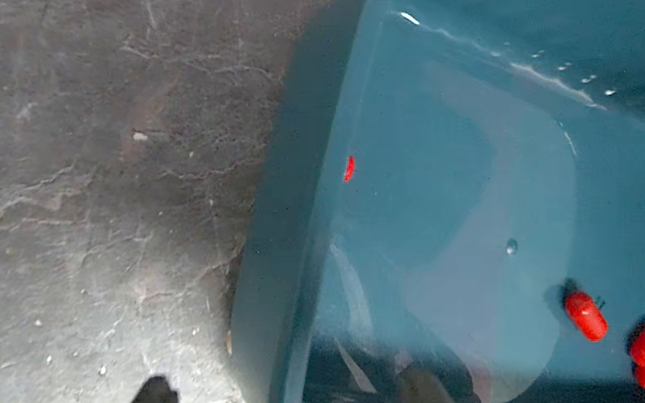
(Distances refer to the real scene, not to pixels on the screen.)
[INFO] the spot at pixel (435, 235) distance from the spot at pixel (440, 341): 1.4 inches.
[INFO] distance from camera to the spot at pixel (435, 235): 8.2 inches.
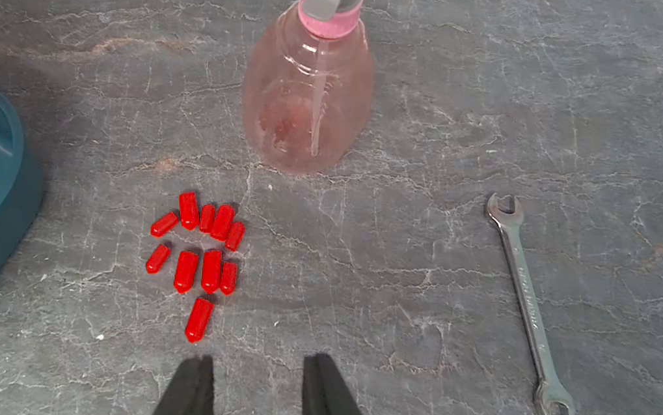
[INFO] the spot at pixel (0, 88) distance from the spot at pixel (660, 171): 20.5 inches.
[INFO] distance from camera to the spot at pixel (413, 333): 12.2 inches.
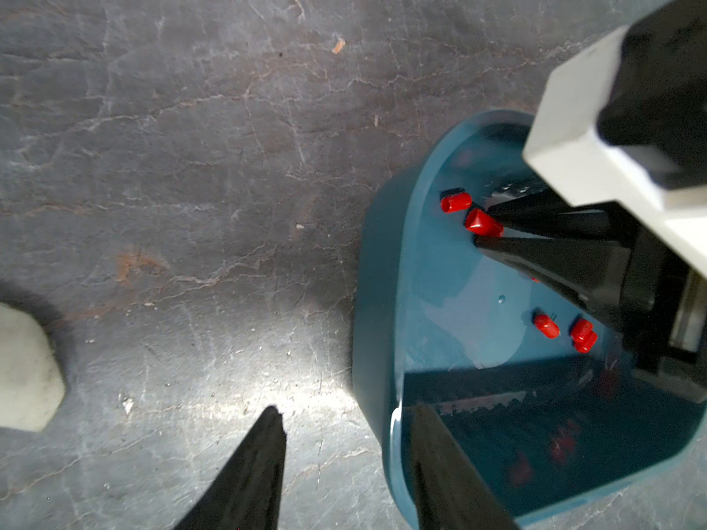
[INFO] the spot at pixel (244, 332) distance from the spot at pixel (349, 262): 2.5 inches.
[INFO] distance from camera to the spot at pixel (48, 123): 4.3 inches.
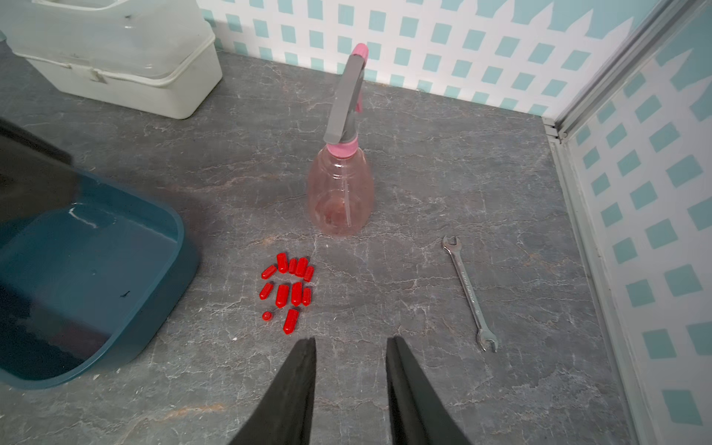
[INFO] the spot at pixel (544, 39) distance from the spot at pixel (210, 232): 24.6 inches.
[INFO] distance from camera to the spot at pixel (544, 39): 17.3 inches.
